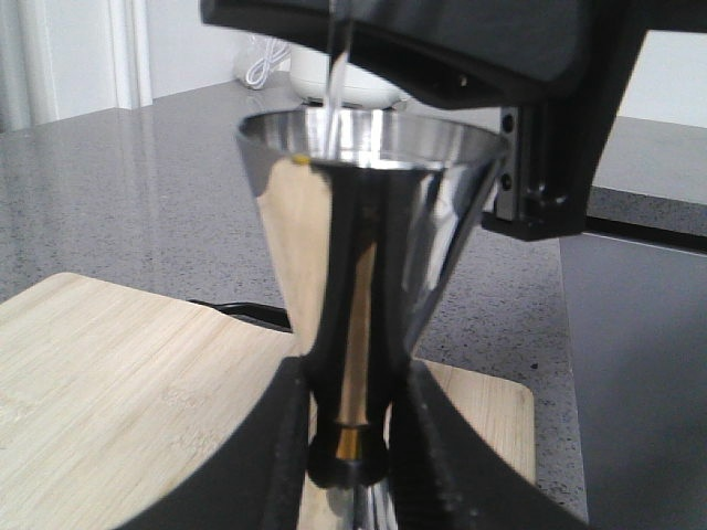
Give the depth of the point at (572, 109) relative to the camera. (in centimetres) roughly 13.2 cm
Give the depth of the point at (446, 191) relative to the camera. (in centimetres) roughly 7.6 cm
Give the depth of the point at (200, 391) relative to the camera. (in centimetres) roughly 24.5 cm
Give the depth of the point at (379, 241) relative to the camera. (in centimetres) roughly 7.8 cm
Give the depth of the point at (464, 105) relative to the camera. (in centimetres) roughly 14.6 cm
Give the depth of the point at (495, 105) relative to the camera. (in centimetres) roughly 13.9 cm
